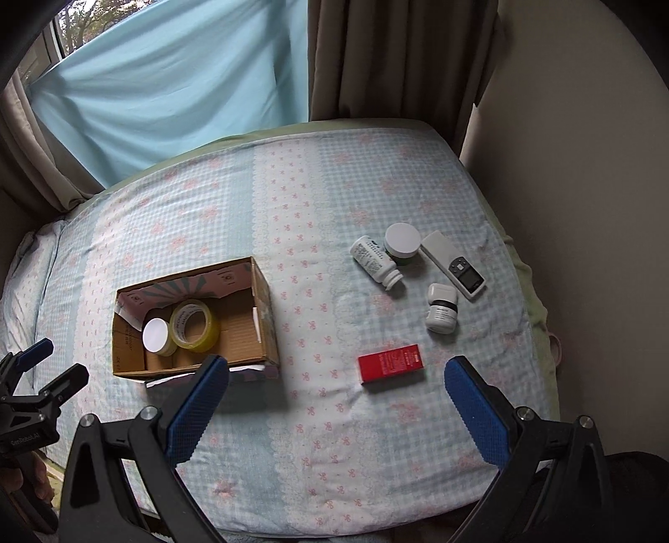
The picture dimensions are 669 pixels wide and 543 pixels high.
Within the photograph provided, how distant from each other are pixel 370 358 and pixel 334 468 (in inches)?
7.91

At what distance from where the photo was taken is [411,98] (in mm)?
701

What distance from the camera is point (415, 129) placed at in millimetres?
686

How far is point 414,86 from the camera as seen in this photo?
652mm

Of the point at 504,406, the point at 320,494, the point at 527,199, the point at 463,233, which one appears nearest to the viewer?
the point at 504,406

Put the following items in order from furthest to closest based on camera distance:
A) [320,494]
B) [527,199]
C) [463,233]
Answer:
1. [527,199]
2. [463,233]
3. [320,494]

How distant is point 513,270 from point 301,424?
53.4 cm

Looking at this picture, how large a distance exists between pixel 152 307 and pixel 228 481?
387 mm

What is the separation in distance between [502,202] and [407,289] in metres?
0.560

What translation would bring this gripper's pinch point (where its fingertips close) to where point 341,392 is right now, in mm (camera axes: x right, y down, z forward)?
(11, 145, 272)

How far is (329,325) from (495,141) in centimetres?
79.6

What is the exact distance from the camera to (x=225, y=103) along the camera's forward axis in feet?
2.423

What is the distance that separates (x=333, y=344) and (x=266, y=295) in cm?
14.8

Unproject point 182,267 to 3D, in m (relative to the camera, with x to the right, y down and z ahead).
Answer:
(-0.342, -0.038, 0.502)

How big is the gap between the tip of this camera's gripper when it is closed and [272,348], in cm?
28.7

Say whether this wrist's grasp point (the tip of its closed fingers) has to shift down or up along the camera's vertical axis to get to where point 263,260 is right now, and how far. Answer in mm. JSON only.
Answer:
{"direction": "up", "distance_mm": 85}

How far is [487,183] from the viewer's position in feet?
2.448

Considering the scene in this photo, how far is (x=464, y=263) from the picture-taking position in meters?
0.471

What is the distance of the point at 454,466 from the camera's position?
0.322 metres

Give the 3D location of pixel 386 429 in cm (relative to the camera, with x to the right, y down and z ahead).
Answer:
(8.5, 24.0, 36.6)

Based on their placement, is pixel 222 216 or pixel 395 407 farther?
pixel 222 216

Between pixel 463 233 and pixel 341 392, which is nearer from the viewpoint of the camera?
pixel 341 392

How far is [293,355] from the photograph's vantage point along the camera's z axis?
43.2 cm

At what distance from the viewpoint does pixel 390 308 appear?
1.511 feet

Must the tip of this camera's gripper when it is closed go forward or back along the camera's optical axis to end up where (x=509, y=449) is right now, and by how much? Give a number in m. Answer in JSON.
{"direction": "back", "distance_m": 0.077}

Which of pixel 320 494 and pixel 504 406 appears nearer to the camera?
pixel 504 406

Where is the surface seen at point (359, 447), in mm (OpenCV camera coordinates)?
(41, 268, 356)
